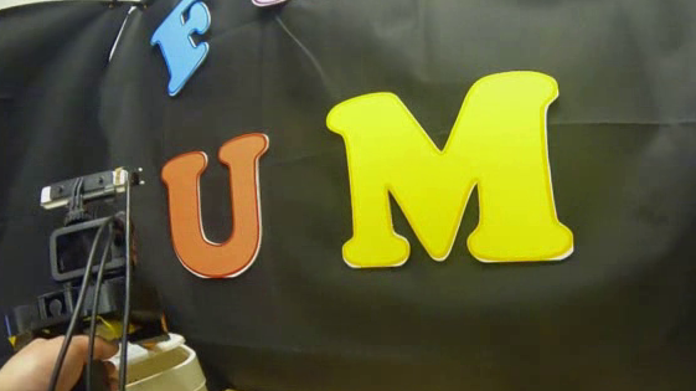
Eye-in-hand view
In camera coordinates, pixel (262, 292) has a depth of 73 centimeters.
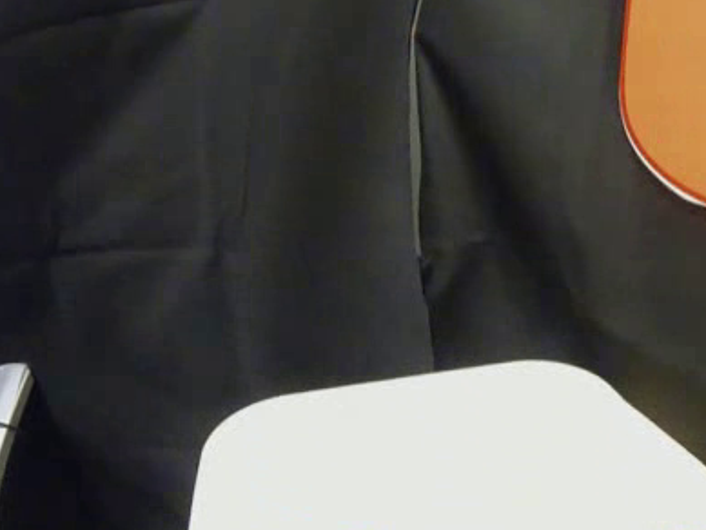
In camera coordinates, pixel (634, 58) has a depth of 42 centimeters.
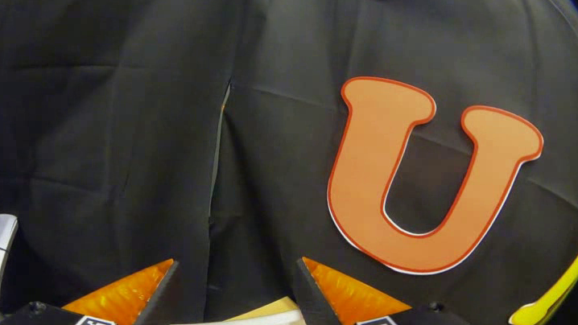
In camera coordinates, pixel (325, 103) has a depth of 43 centimeters.
